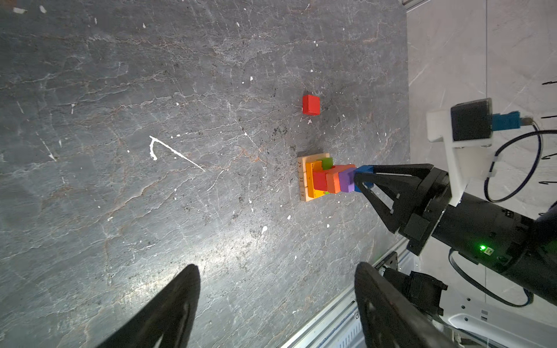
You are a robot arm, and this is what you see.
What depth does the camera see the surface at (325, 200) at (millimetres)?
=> 397 mm
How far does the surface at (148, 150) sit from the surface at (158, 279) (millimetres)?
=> 137 mm
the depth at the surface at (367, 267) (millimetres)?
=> 85 mm
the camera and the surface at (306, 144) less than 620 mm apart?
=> yep
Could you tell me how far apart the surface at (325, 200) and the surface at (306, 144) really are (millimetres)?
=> 118 mm
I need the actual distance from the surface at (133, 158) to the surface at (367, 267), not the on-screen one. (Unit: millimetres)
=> 232 mm
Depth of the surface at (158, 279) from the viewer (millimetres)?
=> 221 mm
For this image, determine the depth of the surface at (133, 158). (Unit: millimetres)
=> 206 mm
